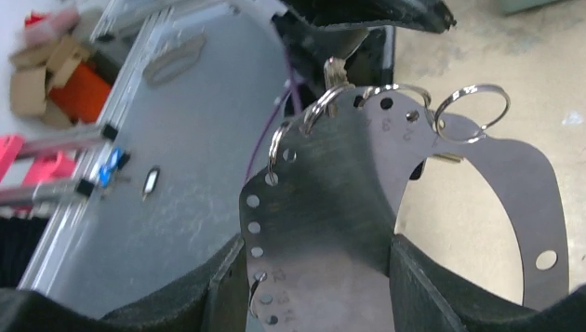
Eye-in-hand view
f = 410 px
When you look at this picture and think about how far things are from the camera, which would you say is nearer, pixel (174, 275) or pixel (530, 269)?

pixel (530, 269)

Pixel (153, 17) is how far from pixel (371, 1), in centimeters?

89.4

Pixel (236, 132) or pixel (393, 260), farther from camera?

pixel (236, 132)

Calculate the distance from pixel (174, 275) to pixel (393, 260). [centimeters]

44.5

From where this photo was taken, how far away is pixel (301, 29), in centimeters?

39.0

